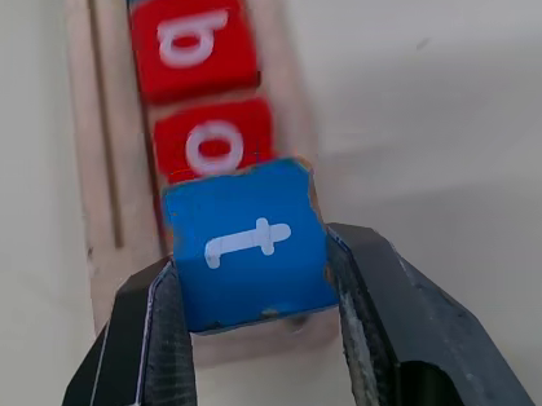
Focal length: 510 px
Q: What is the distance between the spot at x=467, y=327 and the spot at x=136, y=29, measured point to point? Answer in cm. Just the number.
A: 11.4
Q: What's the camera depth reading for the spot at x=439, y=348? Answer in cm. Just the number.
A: 6.4
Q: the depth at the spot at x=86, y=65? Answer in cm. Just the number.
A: 14.1
